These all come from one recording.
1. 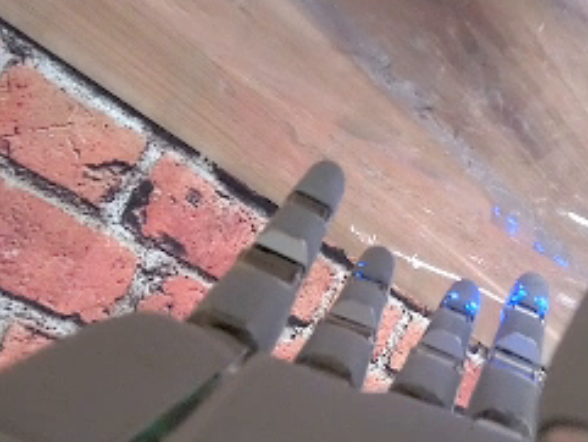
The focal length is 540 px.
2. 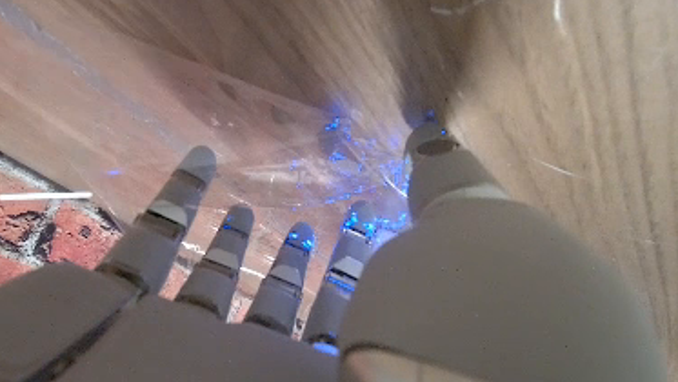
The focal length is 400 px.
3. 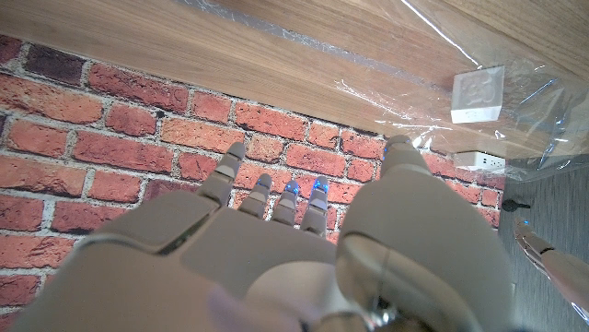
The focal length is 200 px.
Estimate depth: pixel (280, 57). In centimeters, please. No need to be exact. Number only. 32
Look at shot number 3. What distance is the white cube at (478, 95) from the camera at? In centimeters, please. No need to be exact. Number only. 28
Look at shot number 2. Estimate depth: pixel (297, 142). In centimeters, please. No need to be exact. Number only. 18
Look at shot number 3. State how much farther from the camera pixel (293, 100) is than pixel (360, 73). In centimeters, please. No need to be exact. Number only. 15
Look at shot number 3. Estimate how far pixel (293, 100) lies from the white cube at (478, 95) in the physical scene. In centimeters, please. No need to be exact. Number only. 33
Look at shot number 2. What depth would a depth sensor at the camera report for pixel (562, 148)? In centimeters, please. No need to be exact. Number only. 14
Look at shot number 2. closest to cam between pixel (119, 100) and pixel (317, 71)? pixel (317, 71)
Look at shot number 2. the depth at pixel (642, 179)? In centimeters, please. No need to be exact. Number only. 14
